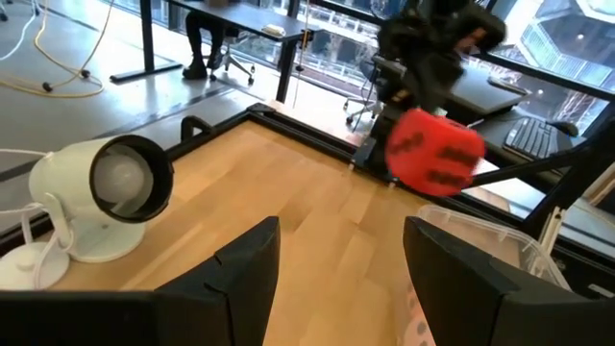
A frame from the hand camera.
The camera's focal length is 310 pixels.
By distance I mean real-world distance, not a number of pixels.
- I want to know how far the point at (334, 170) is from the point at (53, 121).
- 275.3 centimeters.
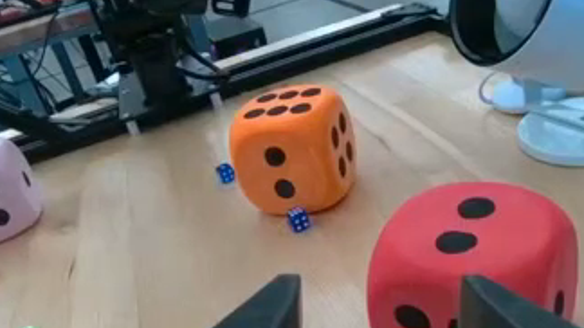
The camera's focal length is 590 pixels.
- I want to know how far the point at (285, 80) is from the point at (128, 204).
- 30.0 centimeters.
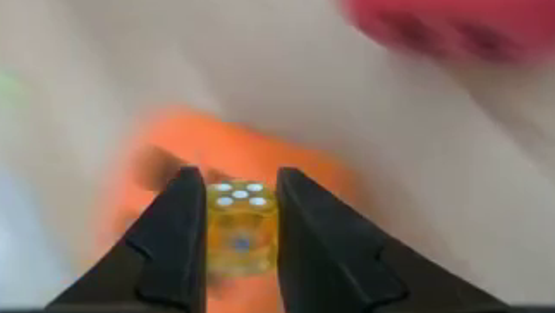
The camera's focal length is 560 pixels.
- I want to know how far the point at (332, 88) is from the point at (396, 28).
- 6.9 centimeters.
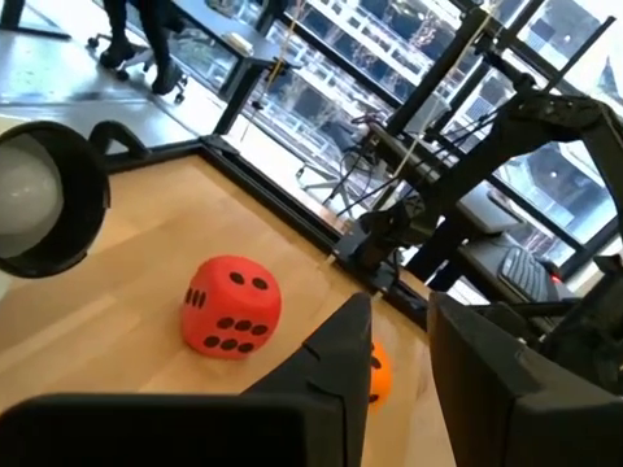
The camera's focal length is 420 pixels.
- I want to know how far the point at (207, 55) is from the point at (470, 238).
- 298.4 centimeters.
